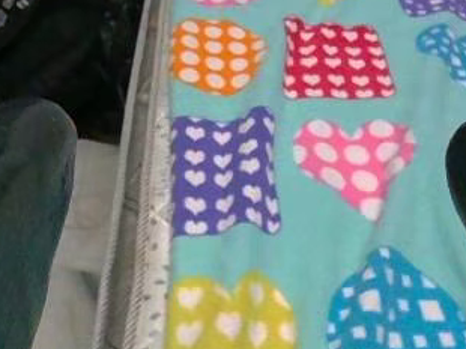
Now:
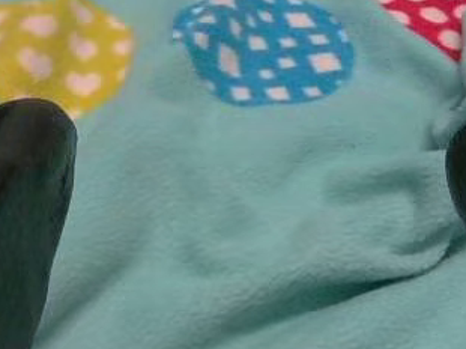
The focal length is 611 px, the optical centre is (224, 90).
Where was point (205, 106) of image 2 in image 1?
out of view
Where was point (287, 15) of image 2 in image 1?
[421, 303]
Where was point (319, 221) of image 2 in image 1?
out of view
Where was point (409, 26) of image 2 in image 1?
out of view
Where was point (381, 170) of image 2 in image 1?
out of view
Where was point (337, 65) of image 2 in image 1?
out of view
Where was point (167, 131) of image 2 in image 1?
out of view
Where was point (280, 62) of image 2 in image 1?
out of view
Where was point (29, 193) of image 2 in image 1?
on the gripper
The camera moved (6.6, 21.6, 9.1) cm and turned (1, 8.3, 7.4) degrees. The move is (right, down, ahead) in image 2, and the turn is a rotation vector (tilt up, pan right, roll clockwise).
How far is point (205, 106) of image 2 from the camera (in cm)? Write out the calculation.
In image 1: out of view, so can't triangulate
Depth ≈ 32.2 cm
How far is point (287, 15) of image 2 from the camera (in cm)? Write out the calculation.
In image 1: (421, 303)
Lens distortion: small
Without the rotation = (421, 303) rotated by (-1, -8.3, -7.4) degrees = (353, 286)
Disparity in y = 286 - 15 = 271 px
Pixels from centre = 286 - 90 = 196 px
Depth = (focal length · move down - pixels from centre · move ahead) / disparity = (611 · 21.6 - 196 · 9.1) / 271 = (13197.6 - 1783.6) / 271 = 11414 / 271 = 42.1 cm
